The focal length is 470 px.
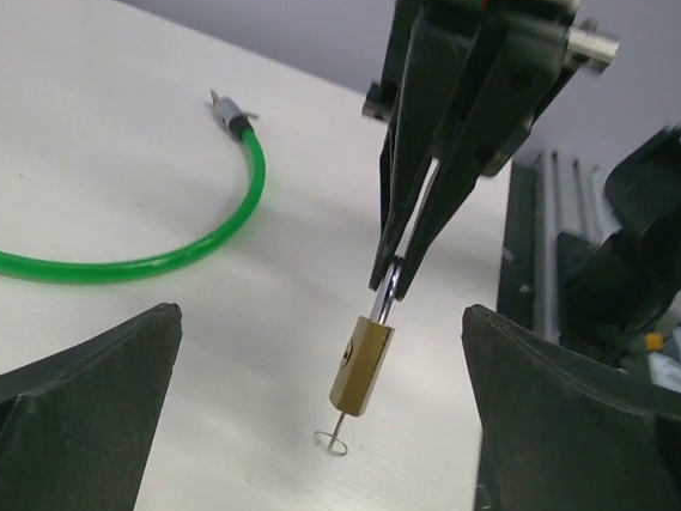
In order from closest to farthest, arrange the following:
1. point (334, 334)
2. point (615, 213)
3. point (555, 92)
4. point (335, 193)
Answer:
point (555, 92) < point (334, 334) < point (615, 213) < point (335, 193)

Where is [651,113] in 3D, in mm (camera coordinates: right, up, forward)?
(396, 181, 595)

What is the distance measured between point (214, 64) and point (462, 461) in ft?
1.773

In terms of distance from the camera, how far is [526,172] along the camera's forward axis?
2.047ft

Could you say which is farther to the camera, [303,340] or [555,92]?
[303,340]

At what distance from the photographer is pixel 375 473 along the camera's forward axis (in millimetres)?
258

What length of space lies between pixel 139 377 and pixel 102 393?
0.019 m

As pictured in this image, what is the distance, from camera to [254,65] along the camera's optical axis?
0.622m

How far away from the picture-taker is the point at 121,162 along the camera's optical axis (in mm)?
401

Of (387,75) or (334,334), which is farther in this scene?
(334,334)

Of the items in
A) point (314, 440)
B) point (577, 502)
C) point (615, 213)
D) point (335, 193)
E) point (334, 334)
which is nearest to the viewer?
point (577, 502)

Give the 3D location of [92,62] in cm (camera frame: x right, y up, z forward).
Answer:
(-28.2, 22.0, 51.9)

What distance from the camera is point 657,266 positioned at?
333mm

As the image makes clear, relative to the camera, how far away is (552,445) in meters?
0.093

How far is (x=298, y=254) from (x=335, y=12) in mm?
429

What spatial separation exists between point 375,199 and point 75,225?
10.26 inches

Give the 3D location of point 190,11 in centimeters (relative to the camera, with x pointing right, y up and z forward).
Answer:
(-22.9, 37.3, 70.1)

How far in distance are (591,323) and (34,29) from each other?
0.681 m

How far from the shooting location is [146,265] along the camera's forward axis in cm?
31.2

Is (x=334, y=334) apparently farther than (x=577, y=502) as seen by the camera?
Yes

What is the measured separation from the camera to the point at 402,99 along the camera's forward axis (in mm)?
183

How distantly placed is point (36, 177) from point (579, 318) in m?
0.454

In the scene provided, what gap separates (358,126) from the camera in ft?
1.849
